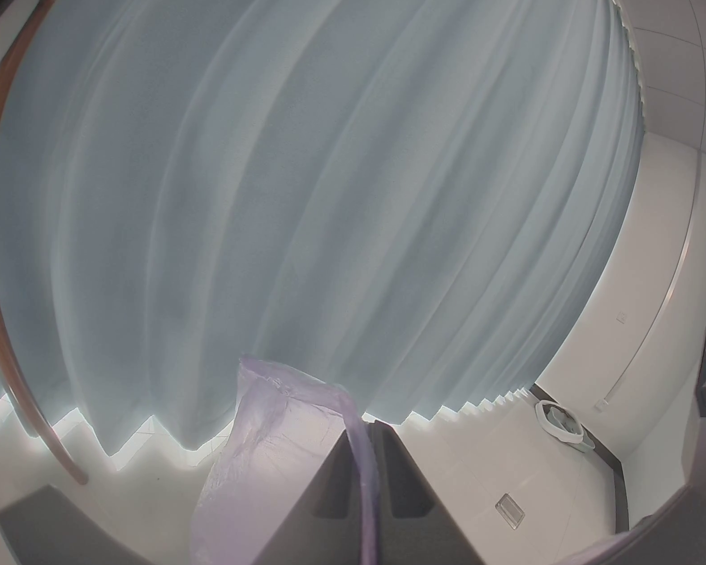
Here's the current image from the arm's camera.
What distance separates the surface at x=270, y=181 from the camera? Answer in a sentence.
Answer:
From where the picture was taken, the surface at x=270, y=181 is about 27.1 centimeters away.
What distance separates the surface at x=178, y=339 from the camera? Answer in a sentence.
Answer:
From where the picture was taken, the surface at x=178, y=339 is about 28.3 centimeters away.
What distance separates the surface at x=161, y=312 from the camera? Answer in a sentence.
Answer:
From where the picture was taken, the surface at x=161, y=312 is about 28.5 centimeters away.
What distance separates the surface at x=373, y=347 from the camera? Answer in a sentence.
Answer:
From where the picture was taken, the surface at x=373, y=347 is about 52.4 centimeters away.
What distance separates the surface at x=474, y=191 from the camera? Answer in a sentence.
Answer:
From where the picture was taken, the surface at x=474, y=191 is about 43.8 centimeters away.
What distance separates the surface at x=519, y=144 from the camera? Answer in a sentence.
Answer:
From where the picture was taken, the surface at x=519, y=144 is about 39.4 centimeters away.
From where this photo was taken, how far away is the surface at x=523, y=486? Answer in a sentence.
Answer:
The surface at x=523, y=486 lies at roughly 57.1 centimeters from the camera.
